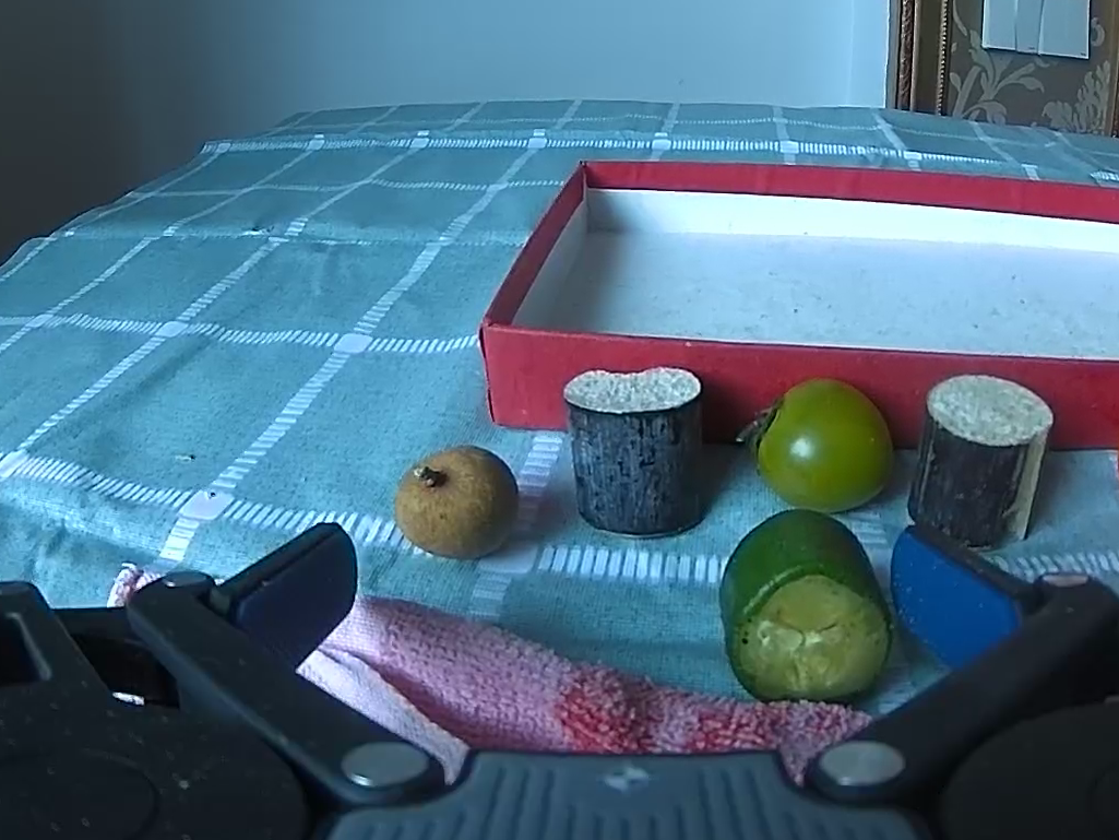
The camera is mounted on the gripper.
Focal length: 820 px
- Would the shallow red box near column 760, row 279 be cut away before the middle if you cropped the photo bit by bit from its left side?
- no
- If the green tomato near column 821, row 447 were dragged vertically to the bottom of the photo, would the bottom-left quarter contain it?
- no
